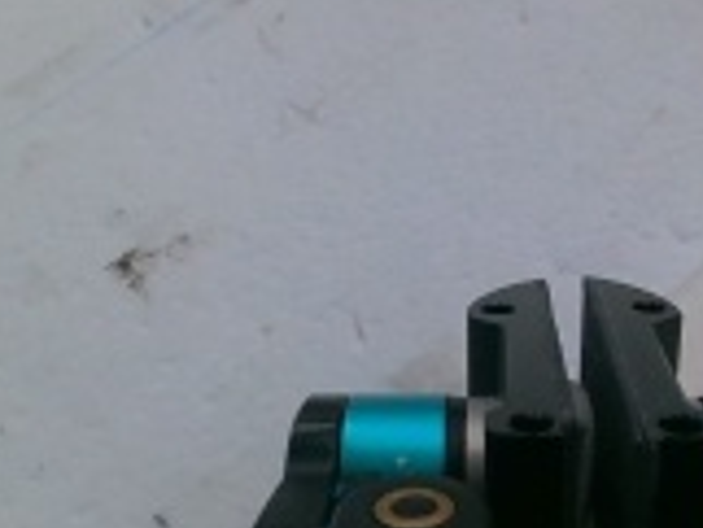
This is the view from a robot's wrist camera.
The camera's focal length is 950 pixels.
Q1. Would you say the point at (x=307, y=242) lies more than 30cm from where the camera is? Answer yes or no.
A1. no

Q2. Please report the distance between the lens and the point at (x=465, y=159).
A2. around 16cm

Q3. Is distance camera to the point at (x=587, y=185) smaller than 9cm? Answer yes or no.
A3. no

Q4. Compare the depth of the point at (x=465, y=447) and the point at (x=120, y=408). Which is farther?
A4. the point at (x=120, y=408)

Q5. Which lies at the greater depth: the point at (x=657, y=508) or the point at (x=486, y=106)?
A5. the point at (x=486, y=106)

